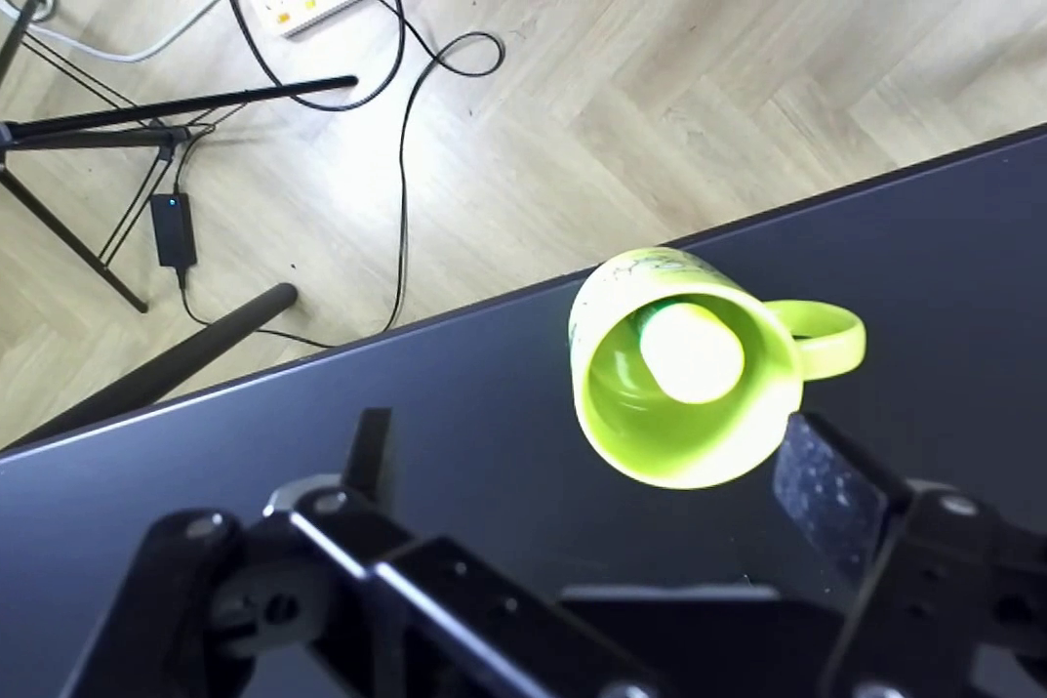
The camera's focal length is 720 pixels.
the glue stick grasp width = 0.031 m
foreground pick, the mug vs the glue stick = the glue stick
d(the glue stick at column 693, row 355, the mug at column 659, row 440) = 0.074 m
